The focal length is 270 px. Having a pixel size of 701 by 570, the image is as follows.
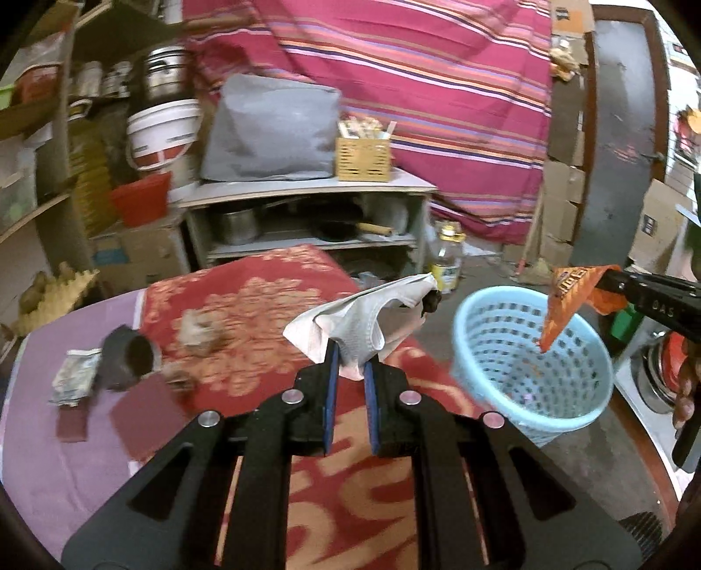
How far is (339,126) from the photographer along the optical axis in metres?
0.742

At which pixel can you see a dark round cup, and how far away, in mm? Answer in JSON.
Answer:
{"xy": [129, 357], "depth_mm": 208}

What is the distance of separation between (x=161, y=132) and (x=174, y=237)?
0.435 m

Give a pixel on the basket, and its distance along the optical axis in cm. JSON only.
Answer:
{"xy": [530, 350], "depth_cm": 38.9}

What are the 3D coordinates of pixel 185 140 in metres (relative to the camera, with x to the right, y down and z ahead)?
(-0.583, -0.491, 0.733)

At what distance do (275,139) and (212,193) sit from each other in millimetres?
249

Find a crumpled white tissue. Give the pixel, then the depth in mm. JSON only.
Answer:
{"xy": [359, 320], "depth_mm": 114}

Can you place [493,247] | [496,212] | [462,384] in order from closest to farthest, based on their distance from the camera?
[462,384] → [496,212] → [493,247]

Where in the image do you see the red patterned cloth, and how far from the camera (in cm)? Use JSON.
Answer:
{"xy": [245, 307], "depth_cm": 36.5}

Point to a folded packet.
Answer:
(74,372)

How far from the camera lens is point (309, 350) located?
135 mm

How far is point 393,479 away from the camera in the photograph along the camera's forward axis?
17.3 cm

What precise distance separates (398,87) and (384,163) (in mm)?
475

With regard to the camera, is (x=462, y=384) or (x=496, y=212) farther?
(x=496, y=212)

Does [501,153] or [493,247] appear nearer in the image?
[501,153]

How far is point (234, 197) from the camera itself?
68.5 cm

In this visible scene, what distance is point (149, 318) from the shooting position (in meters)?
0.324

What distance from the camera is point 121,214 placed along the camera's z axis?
58.4cm

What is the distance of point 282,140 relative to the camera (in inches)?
28.21

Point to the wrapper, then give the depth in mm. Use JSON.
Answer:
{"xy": [569, 302], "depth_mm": 175}

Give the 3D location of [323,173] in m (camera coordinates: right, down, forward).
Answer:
(-0.083, -0.324, 0.789)

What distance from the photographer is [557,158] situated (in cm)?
117.7

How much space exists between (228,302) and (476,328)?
380 mm
